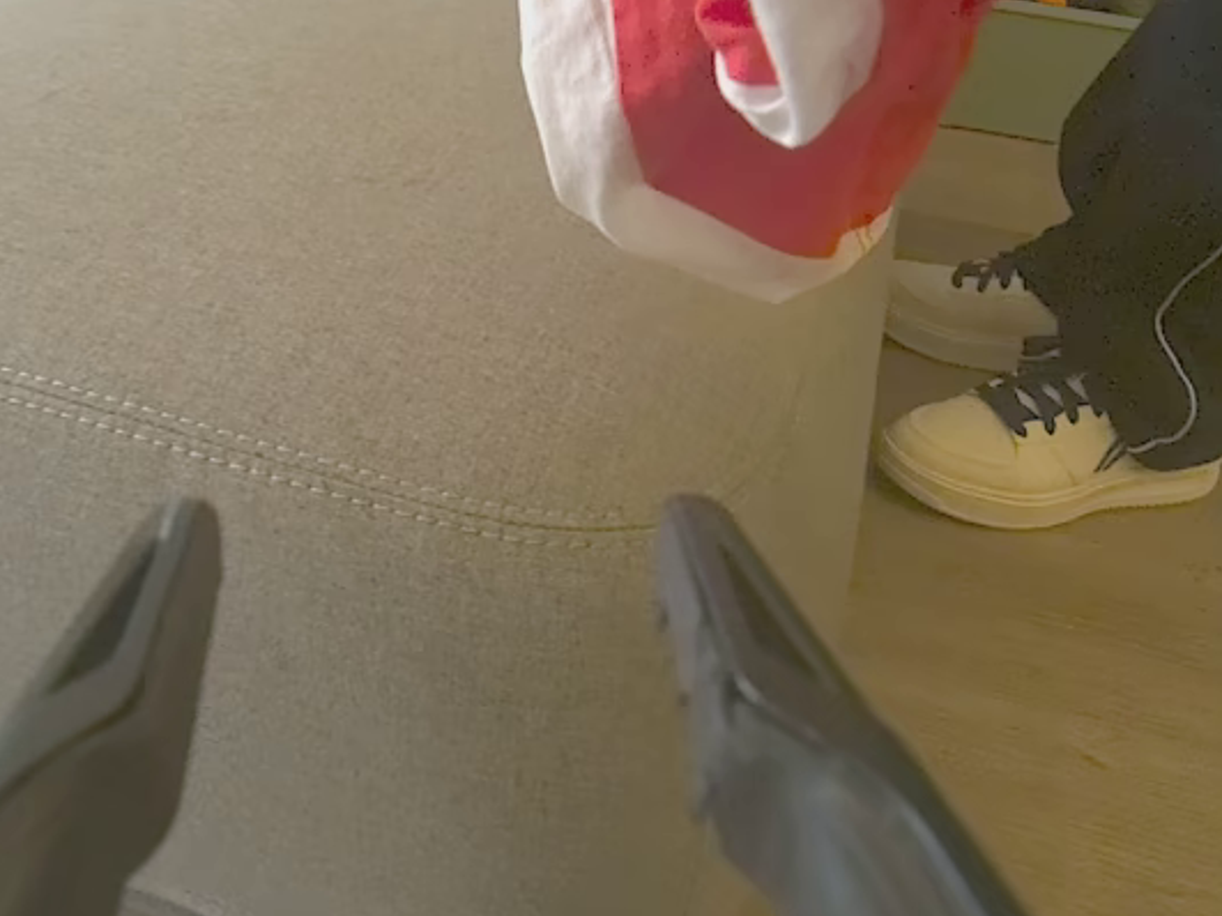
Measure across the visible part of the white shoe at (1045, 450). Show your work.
True size ≈ 12.2 cm
Endpoints: (1031, 371), (1058, 523)
Apparent size = sqrt((1058 - 1031)^2 + (523 - 371)^2) = 154 px
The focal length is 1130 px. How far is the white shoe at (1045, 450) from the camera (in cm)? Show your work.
Depth = focal length * true size / apparent size = 1130 * 12.2 / 154 = 89.5 cm
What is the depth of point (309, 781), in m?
0.37
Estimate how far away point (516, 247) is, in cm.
39.8
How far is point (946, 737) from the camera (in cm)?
71.8
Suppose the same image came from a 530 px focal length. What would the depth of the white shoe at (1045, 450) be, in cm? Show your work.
Depth = focal length * true size / apparent size = 530 * 12.2 / 154 = 42.0 cm
